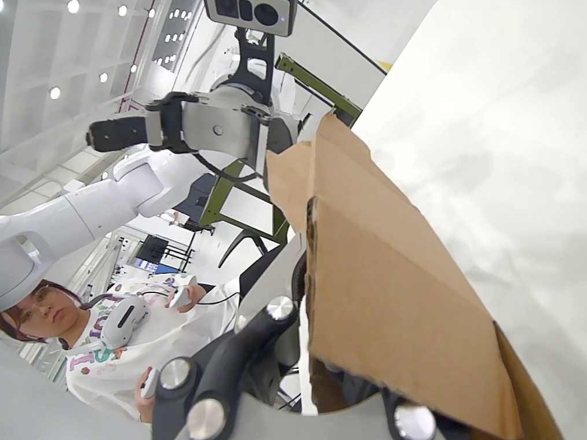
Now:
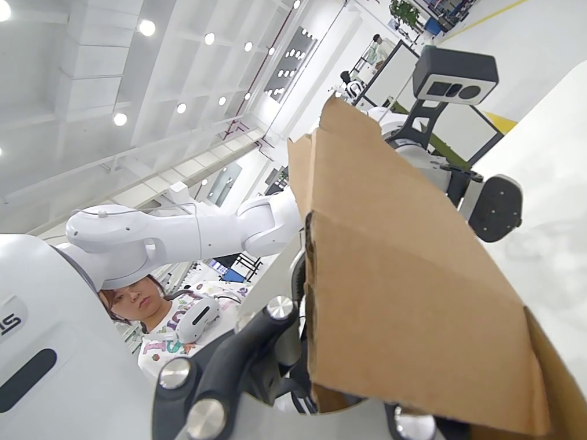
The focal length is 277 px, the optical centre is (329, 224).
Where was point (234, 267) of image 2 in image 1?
[164, 260]
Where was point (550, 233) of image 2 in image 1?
[423, 161]
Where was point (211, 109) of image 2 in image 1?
[93, 88]
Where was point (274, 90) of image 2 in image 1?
[165, 57]
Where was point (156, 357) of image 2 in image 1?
[85, 371]
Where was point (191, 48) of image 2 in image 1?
[53, 20]
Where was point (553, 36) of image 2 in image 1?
out of view
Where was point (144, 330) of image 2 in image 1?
[65, 347]
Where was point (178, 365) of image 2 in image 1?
on the gripper
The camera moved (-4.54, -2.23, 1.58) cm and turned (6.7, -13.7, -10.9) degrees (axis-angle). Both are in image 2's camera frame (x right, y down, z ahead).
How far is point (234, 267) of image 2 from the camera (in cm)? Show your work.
Same point in image 1: (164, 260)
Lens distortion: small
With the camera's turn undone = (164, 260) rotated by (-6.7, 13.7, 10.9) degrees = (236, 265)
Disparity in x = 236 - 234 = 2 px, too small to triangulate
Estimated depth ≈ 493.6 cm
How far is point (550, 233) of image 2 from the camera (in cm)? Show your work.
Same point in image 1: (423, 161)
Lens distortion: too large to triangulate
Estimated depth ≈ 32.0 cm
